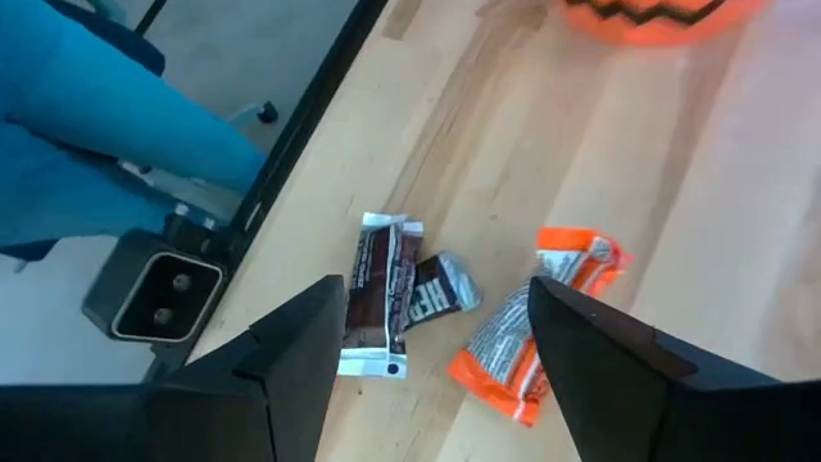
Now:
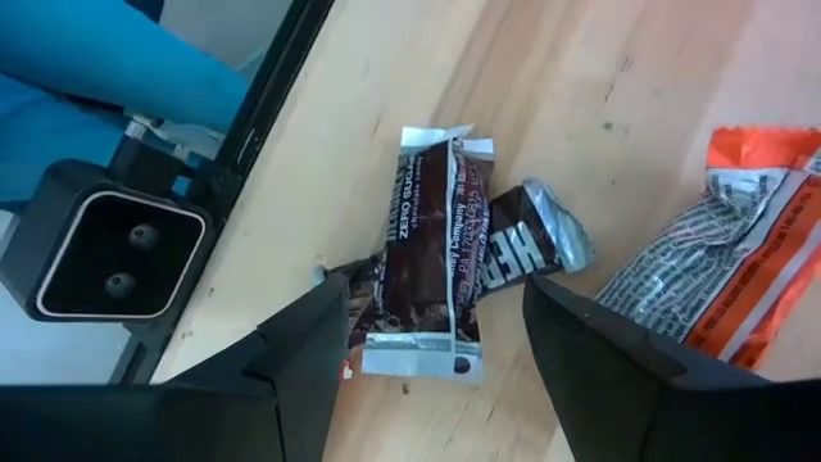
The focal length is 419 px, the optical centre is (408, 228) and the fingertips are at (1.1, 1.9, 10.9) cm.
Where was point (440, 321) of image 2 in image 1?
[380, 341]
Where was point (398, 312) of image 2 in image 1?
[354, 335]
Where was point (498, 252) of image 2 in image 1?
[420, 297]
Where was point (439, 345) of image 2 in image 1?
[378, 356]
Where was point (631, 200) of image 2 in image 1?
[505, 266]
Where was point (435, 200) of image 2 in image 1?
[381, 263]
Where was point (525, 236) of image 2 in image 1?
[437, 288]
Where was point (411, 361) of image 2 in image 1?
[359, 366]
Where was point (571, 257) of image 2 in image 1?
[466, 301]
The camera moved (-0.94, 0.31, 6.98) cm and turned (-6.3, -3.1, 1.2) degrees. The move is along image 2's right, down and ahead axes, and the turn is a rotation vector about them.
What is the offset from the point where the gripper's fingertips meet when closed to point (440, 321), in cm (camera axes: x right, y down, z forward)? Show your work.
In image 1: (380, 341)
Lens distortion: small
With the camera's turn undone = (380, 341) rotated by (6.3, 3.1, -1.2) degrees = (405, 293)
Shift in x = 405 - 440 = -35 px
Pixels from centre = 405 - 408 = -3 px
Depth = (focal length * move right - pixels from centre * move ahead) / shift = (419 * (-0.94) - (-3) * 6.98) / (-35) = (-393.86 - (-20.94)) / (-35) = -372.92 / (-35) = 10.7 cm
Right of the camera = (x - centre x) * depth / focal length = (440 - 408) * 10.7 / 419 = 0.8 cm
Down from the camera = (y - centre y) * depth / focal length = (321 - 228) * 10.7 / 419 = 2.4 cm
From the fingertips = (right, down, depth) - fingertips = (0.8, 2.4, 10.7) - (1.1, 1.9, 10.9) = (-0.3, 0.5, -0.2) cm
Between the fingers? yes
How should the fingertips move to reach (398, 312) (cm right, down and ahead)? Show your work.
In image 1: (354, 335)
Lens distortion: small
With the camera's turn undone = (354, 335) rotated by (6.3, 3.1, -1.2) degrees = (380, 287)
Shift in y = 287 - 312 = -25 px
Pixels from centre = 287 - 228 = 59 px
Depth = (focal length * move down - pixels from centre * move ahead) / shift = (419 * 0.31 - 59 * 6.98) / (-25) = (129.89 - 411.82) / (-25) = -281.93 / (-25) = 11.3 cm
Right of the camera = (x - centre x) * depth / focal length = (398 - 408) * 11.3 / 419 = -0.3 cm
Down from the camera = (y - centre y) * depth / focal length = (312 - 228) * 11.3 / 419 = 2.3 cm
From the fingertips = (right, down, depth) - fingertips = (-0.3, 2.3, 11.3) - (1.1, 1.9, 10.9) = (-1.4, 0.4, 0.4) cm
Between the fingers? yes
